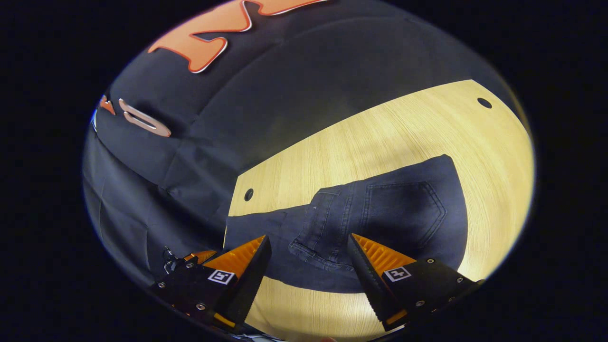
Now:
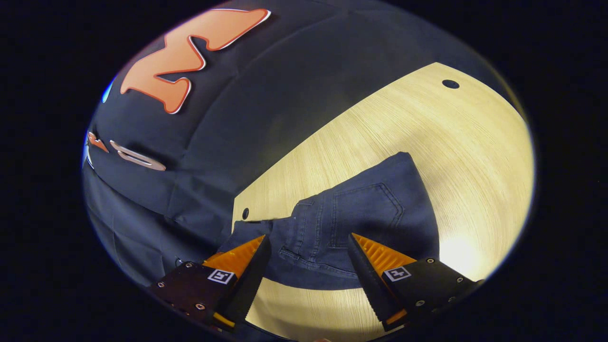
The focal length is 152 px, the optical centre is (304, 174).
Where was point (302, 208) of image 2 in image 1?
[325, 197]
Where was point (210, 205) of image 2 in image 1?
[210, 180]
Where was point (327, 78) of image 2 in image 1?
[374, 67]
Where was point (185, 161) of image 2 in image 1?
[193, 128]
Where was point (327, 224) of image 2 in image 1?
[356, 219]
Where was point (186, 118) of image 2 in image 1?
[209, 79]
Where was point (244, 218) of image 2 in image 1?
[246, 200]
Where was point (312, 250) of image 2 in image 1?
[333, 248]
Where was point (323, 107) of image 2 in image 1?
[361, 94]
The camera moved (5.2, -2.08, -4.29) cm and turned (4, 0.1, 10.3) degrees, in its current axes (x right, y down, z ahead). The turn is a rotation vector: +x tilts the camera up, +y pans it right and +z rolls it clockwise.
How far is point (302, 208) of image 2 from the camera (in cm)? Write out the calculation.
In image 1: (325, 197)
Lens distortion: small
Corrected for the turn = (325, 197) rotated by (-4, -0.1, -10.3) degrees = (330, 204)
Disparity in x = 330 - 302 = 28 px
Pixels from centre = 330 - 304 = 26 px
Depth = (focal length × move right - pixels from centre × move ahead) / disparity = (152 × 5.2 - 26 × (-4.29)) / 28 = (790.4 - (-111.54)) / 28 = 901.94 / 28 = 32.2 cm
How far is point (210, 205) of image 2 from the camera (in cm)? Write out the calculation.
In image 1: (210, 180)
Lens distortion: too large to triangulate
Depth by eye ≈ 64.1 cm
